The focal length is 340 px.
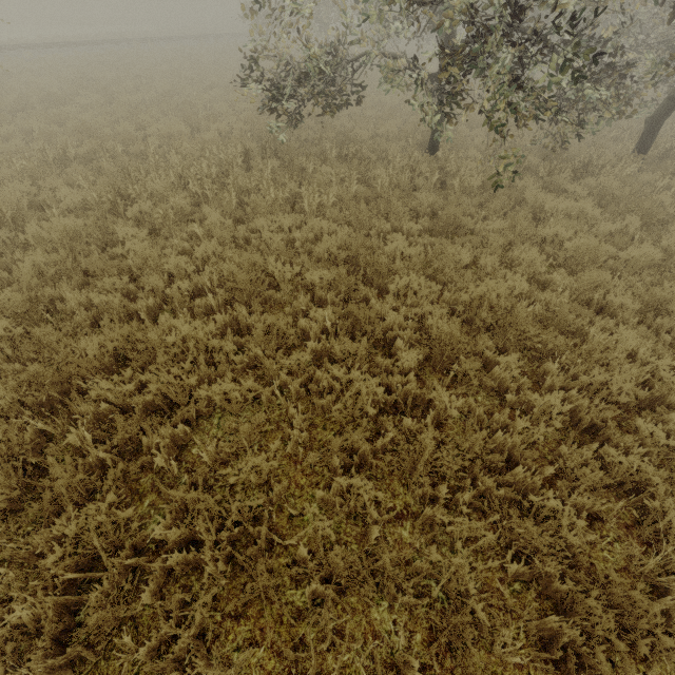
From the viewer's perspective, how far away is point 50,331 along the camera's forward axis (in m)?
4.27

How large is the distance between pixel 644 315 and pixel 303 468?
6.17 meters

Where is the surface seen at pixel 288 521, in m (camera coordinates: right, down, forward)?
(-0.48, 1.79, 3.29)

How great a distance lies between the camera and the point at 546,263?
6.29 meters

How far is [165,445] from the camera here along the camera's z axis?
3529mm

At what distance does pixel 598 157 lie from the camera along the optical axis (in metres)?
10.2

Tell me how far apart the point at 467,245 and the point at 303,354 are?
435 centimetres

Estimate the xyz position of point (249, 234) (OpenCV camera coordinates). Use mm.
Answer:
(-1763, -2059, 6758)

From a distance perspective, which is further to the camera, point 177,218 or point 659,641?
point 177,218

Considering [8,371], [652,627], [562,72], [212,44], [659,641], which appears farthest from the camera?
[212,44]

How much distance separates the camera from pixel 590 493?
3.27 metres

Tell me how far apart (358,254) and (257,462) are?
4.11 meters

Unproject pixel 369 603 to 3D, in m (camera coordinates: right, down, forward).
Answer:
(0.27, 2.25, 2.85)

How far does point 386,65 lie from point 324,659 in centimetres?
985

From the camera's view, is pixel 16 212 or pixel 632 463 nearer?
pixel 632 463

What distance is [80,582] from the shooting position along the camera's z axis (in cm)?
290

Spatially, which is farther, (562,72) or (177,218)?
(177,218)

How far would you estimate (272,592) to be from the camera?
2562mm

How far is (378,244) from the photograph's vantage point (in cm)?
675

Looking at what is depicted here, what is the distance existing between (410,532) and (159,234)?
6900 mm

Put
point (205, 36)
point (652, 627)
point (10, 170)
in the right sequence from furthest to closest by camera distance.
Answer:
point (205, 36) → point (10, 170) → point (652, 627)

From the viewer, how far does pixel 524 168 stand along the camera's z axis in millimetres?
9578

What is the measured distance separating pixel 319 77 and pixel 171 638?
35.6 feet
